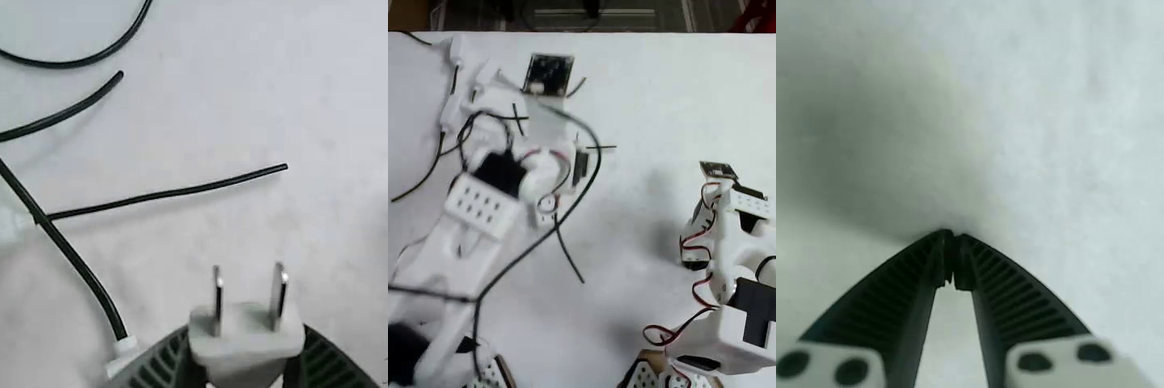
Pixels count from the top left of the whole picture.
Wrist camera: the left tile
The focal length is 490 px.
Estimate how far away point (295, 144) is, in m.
0.280
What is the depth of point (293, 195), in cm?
27.4
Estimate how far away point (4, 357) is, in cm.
22.8
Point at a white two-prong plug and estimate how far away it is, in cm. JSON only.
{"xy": [248, 338], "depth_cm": 11.8}
